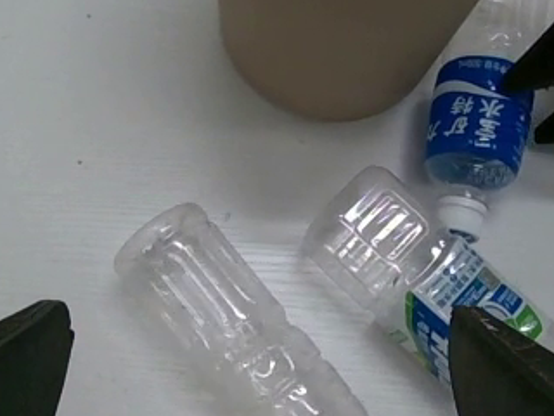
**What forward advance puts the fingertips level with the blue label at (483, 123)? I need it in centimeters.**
24.1

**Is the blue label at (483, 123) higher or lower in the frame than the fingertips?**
higher

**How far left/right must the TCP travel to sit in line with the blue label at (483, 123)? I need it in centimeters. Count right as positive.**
+13.0

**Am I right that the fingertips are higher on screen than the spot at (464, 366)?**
yes

